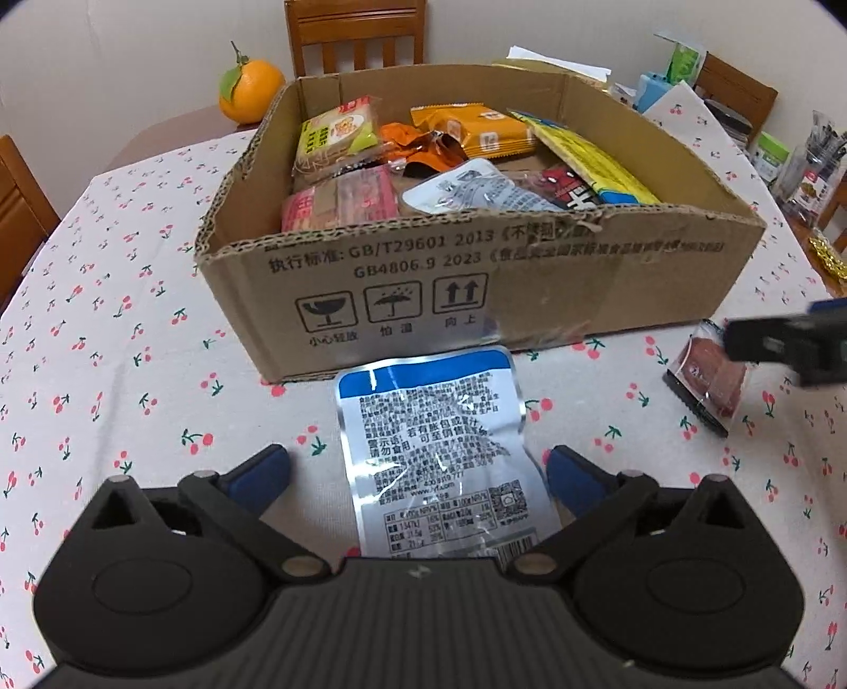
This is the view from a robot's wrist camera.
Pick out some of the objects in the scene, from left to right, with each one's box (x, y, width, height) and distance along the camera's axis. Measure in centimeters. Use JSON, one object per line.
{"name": "cardboard box", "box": [196, 65, 569, 317], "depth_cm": 13.1}
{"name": "orange fruit", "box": [219, 43, 66, 82], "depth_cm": 32.1}
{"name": "yellow snack packet", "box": [294, 96, 86, 87], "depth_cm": 22.1}
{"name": "orange snack packet", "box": [380, 122, 87, 51], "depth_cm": 22.3}
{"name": "yellow snack packet", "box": [411, 103, 124, 55], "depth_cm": 24.2}
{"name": "yellow snack packet", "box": [510, 111, 151, 93], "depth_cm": 19.4}

